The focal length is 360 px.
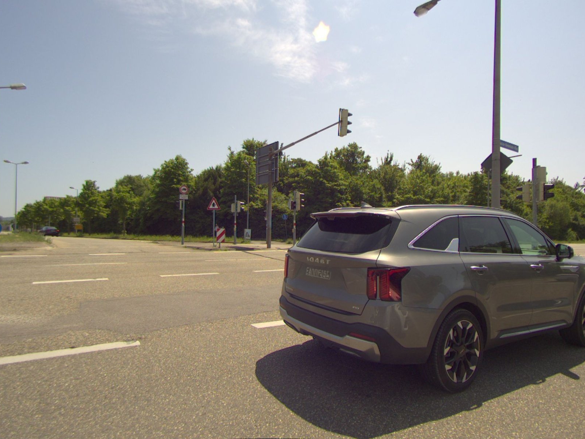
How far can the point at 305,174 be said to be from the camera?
127ft

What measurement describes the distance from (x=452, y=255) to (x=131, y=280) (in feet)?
24.1

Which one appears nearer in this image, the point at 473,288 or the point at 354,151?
the point at 473,288

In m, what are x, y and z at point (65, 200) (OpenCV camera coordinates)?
(-37.55, -2.99, 57.64)

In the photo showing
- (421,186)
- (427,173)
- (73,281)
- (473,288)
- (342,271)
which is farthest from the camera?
(427,173)

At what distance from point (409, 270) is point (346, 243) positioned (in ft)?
1.98

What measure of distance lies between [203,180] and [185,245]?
25807 millimetres

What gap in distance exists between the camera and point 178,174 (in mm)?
44845

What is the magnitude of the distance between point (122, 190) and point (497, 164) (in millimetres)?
40375

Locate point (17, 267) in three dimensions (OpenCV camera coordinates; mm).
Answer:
(-7901, 1314, 9917)

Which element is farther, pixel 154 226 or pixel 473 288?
pixel 154 226

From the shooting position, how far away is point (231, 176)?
40971 mm

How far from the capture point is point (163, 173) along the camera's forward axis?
45.3 meters

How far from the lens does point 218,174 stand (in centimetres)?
4596

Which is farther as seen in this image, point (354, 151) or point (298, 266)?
point (354, 151)

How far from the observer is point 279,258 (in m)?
2.88

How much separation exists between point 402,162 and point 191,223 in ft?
94.1

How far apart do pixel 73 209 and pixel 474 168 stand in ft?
201

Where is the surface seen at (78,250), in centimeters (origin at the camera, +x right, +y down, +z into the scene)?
(-933, 130, 1520)

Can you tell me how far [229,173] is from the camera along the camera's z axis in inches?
1597

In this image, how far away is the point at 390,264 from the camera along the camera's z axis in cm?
303

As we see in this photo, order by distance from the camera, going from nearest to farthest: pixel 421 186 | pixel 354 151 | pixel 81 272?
pixel 81 272, pixel 421 186, pixel 354 151

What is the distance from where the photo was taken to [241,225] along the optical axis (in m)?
41.4
